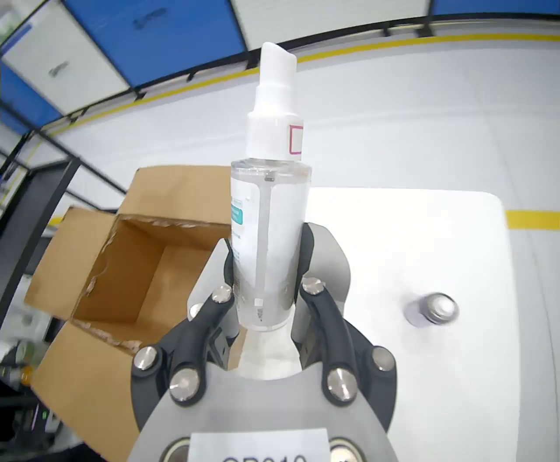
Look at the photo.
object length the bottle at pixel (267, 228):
5.5 in.
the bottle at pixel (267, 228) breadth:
1.4 in.
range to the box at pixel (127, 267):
18.9 in.
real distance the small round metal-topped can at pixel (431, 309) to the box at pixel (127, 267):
23.1 in.
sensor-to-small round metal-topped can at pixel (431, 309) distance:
11.3 in.
